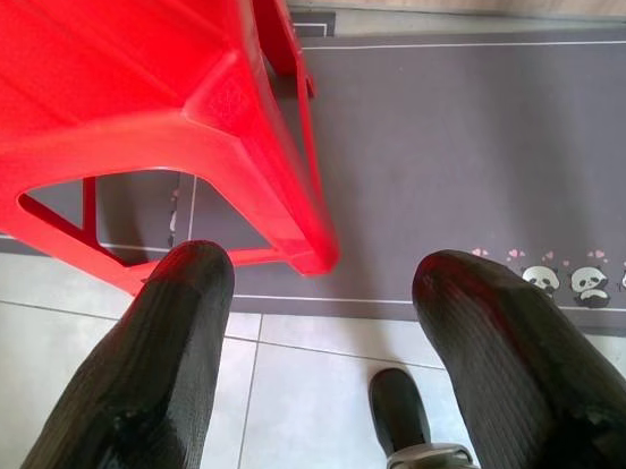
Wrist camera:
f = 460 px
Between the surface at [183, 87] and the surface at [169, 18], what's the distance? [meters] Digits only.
0.046
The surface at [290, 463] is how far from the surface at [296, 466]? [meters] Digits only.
0.008
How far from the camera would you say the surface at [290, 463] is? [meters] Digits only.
0.638
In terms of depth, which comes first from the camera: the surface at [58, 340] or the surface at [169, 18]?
surface at [169, 18]
